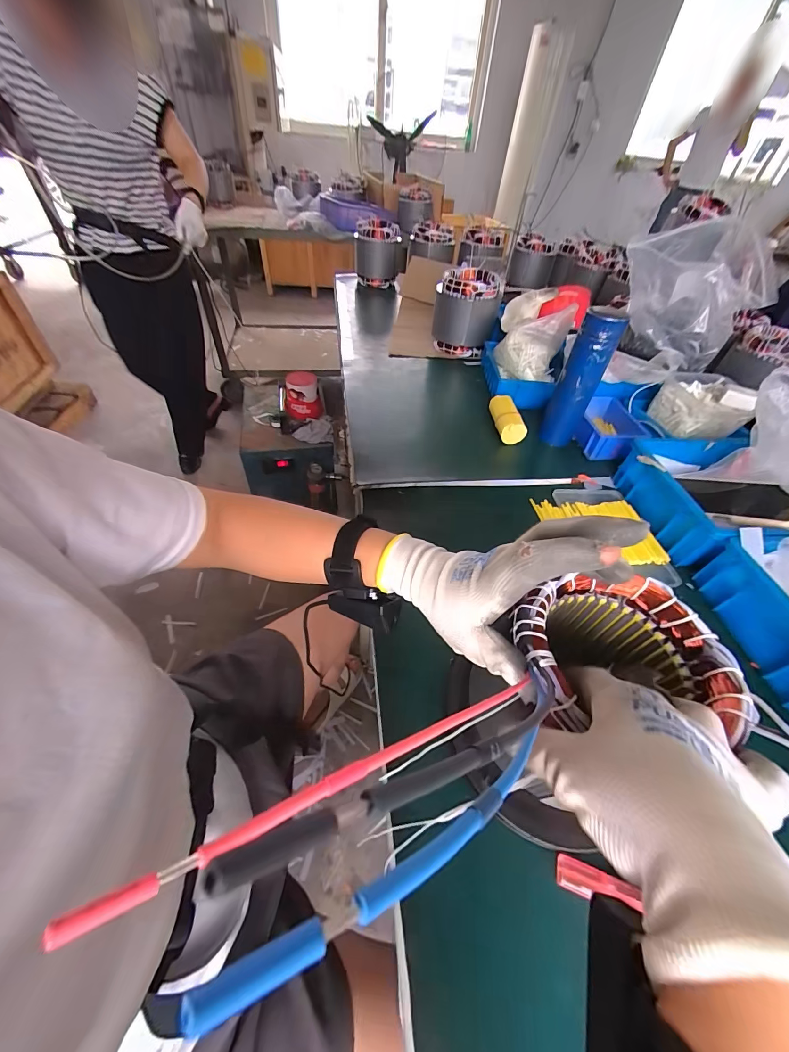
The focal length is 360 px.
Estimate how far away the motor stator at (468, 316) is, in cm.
91.0
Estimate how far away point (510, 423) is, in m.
0.672
